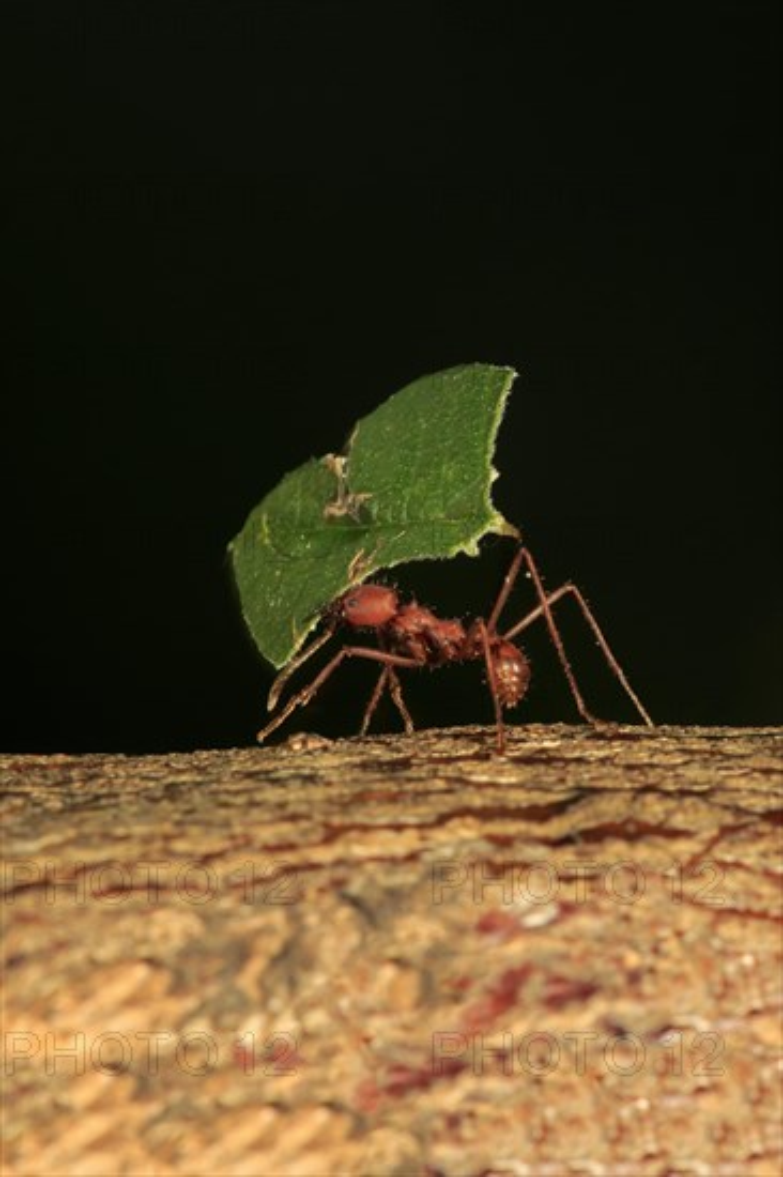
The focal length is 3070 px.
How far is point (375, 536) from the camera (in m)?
0.126
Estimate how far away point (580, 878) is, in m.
0.114
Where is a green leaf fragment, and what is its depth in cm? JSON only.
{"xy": [373, 503], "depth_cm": 12.8}
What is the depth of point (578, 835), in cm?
11.6
